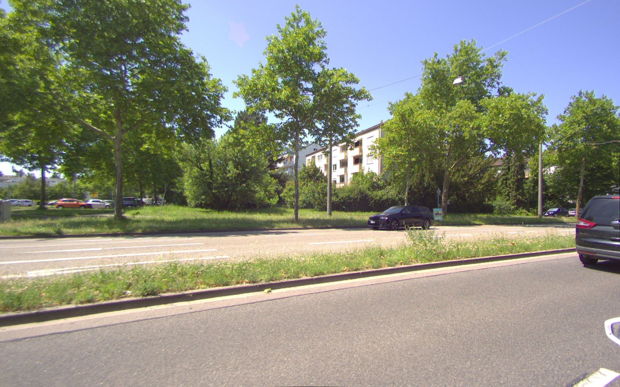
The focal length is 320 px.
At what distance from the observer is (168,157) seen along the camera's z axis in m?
55.5

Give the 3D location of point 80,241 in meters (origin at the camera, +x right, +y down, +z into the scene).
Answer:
(-7.27, 1.37, 9.99)

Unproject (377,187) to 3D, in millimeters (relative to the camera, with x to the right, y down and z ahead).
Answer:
(8688, -1020, 42449)

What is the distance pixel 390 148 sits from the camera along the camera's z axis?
2508 cm

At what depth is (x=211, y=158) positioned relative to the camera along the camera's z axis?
34995mm

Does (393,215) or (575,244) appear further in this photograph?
(393,215)

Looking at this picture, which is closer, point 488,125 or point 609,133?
point 488,125

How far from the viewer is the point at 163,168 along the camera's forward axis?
2161 inches

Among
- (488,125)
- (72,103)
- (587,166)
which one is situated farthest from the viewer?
(587,166)

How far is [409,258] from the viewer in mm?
6916

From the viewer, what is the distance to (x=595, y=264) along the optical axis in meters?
7.74

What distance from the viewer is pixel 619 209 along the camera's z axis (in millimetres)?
7935

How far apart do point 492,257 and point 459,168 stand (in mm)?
39657

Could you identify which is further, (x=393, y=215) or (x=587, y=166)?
(x=587, y=166)

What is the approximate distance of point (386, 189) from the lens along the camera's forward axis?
152 feet

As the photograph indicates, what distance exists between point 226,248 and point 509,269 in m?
6.91

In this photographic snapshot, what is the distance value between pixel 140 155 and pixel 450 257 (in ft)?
158

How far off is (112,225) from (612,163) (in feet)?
149

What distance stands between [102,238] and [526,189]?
217 ft

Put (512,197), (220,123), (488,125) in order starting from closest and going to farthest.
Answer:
(220,123), (488,125), (512,197)

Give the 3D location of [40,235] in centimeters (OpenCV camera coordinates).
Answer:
(-1019, 142, 1191)

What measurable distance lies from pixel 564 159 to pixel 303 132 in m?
41.8

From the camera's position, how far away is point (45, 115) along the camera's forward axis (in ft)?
59.9
